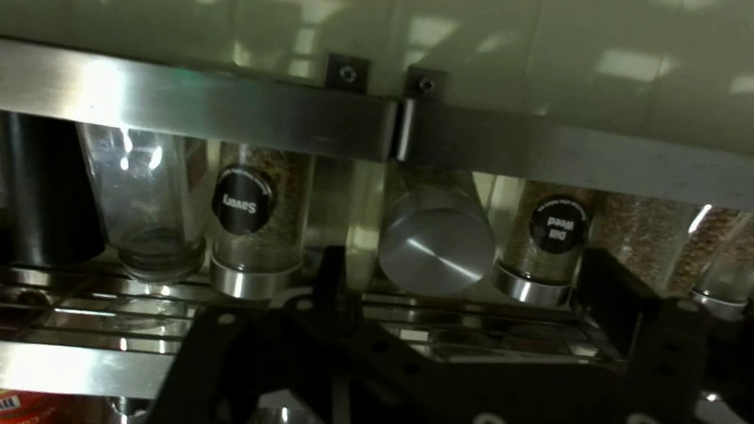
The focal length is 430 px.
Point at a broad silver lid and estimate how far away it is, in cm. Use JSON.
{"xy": [530, 292], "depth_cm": 23.7}
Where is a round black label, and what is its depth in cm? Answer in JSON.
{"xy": [558, 218], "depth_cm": 22.2}
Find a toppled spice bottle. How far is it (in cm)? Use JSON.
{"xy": [263, 189], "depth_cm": 18.3}
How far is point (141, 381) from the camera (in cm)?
19.4
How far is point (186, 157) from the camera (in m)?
0.199
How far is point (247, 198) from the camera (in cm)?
18.4
